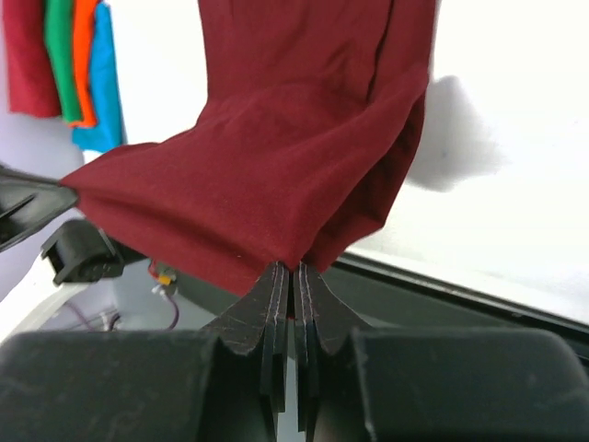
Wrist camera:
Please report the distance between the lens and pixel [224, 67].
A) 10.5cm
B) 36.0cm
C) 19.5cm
B
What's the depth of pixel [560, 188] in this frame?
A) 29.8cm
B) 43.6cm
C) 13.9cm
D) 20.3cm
D
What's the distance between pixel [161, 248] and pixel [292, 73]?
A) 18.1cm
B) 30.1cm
A
